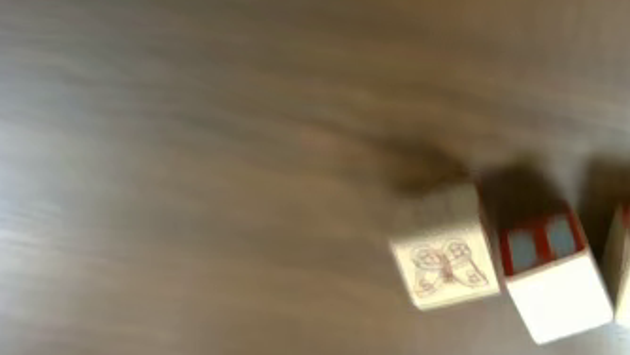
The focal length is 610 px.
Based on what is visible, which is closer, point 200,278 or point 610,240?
point 610,240

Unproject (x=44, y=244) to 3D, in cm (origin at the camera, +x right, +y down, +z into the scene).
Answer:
(-10.1, 2.5, 25.3)

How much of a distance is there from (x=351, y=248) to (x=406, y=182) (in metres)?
0.04

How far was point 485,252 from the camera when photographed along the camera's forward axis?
18.5cm

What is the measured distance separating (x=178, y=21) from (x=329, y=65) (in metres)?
0.05

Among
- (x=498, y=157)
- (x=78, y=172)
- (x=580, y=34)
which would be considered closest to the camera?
(x=580, y=34)

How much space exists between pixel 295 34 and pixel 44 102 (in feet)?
0.30

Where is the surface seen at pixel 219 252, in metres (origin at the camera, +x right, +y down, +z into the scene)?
(-0.035, 0.028, 0.241)

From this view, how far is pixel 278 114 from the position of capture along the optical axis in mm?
209

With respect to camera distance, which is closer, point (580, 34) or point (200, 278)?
point (580, 34)

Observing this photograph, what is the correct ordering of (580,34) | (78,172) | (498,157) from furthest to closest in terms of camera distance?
1. (78,172)
2. (498,157)
3. (580,34)

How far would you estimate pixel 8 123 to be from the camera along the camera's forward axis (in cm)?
22.9

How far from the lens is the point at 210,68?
20.5cm

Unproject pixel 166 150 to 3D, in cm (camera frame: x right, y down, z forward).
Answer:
(-5.0, -1.0, 22.3)

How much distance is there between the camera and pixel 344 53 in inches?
7.66

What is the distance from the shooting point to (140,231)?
0.24 metres

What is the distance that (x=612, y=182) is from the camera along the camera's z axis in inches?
7.82

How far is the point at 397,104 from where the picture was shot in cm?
19.9

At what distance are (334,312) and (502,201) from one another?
0.08m

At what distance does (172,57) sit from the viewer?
206 mm

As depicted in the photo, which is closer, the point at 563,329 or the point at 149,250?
the point at 563,329

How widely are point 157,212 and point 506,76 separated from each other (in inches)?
5.29

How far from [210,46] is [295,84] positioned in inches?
1.13
